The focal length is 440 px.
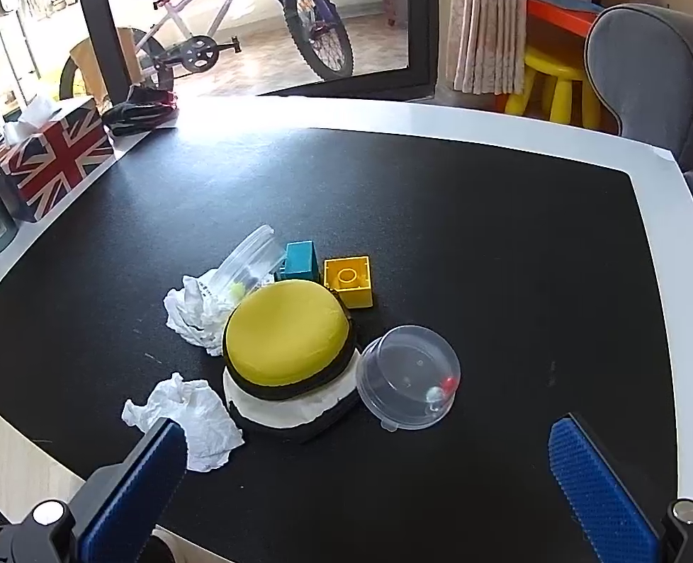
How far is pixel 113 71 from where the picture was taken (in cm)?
116.7

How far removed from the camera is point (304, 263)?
299 mm

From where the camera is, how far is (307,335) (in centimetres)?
23.6

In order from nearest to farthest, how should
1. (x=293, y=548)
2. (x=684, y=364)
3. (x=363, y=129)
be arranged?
(x=293, y=548) < (x=684, y=364) < (x=363, y=129)

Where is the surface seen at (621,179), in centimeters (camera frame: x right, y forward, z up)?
(29.4, 39.3, 11.3)

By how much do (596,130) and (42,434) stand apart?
165.5cm

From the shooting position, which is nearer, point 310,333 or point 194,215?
point 310,333

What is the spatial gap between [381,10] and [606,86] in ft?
7.488

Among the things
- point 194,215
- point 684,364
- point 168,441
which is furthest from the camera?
point 194,215

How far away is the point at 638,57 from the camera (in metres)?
0.440

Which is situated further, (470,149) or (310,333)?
(470,149)

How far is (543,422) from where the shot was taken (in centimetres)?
23.0

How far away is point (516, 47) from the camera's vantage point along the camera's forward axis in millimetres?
1153

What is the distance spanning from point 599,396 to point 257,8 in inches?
69.68

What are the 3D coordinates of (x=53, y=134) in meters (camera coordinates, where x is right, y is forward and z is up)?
(-0.380, 0.448, 0.192)

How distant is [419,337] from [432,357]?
1.4 centimetres

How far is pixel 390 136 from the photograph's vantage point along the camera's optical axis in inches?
18.85

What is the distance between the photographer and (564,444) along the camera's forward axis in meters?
0.099

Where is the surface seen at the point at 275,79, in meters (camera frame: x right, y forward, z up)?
(-0.276, 1.539, 0.777)

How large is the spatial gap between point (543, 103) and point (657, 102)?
98.8 centimetres

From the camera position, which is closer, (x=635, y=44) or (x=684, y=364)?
(x=684, y=364)

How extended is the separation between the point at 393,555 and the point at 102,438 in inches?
7.98

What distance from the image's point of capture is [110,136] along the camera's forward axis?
23.57 inches
